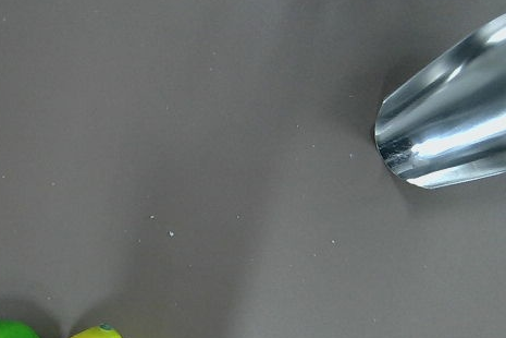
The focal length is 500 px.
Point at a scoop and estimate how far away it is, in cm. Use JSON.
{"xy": [474, 116], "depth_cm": 33.5}
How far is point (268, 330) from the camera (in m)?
0.367
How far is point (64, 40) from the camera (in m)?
0.395
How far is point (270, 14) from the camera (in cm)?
37.5
